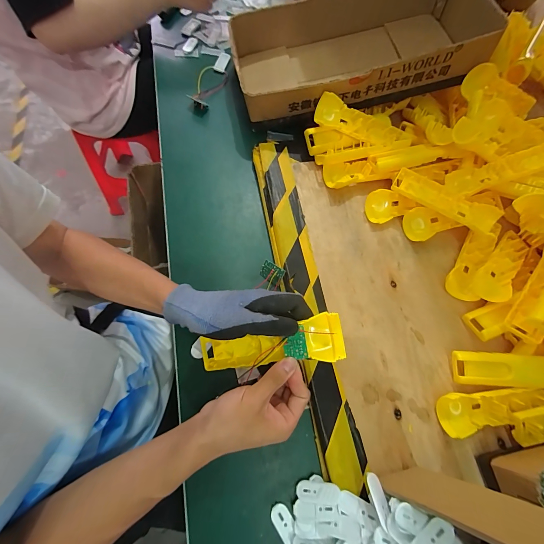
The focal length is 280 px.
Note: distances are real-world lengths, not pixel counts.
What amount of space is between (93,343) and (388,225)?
0.440 m

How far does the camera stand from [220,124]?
0.514 meters

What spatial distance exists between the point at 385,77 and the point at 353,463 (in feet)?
1.823

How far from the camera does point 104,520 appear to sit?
0.268 meters

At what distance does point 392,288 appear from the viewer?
1.355 ft

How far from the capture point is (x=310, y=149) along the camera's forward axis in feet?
1.520

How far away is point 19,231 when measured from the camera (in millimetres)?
287

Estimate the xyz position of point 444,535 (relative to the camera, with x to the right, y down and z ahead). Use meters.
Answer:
(0.150, 0.230, 0.241)

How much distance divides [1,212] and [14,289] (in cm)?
9.7

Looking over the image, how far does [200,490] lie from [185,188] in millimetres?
420

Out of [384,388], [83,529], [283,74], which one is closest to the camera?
[83,529]

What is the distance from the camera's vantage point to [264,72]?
1.874 feet

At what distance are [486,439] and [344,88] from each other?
1.773 feet

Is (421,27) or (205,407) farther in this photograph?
(421,27)

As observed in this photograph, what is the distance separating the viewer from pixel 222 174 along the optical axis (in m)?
0.476

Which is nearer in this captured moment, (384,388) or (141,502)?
(141,502)

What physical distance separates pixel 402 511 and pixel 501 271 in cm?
35.0

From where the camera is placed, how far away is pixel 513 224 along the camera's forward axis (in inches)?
18.71

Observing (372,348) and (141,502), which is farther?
(372,348)

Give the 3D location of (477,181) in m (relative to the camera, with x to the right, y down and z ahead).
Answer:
(0.329, -0.145, 0.442)

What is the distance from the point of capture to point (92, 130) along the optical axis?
0.772m

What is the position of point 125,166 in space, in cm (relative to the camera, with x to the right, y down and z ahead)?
(-70.9, -51.0, 133.4)

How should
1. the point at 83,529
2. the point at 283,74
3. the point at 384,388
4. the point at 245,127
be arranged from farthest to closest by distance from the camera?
the point at 283,74 → the point at 245,127 → the point at 384,388 → the point at 83,529
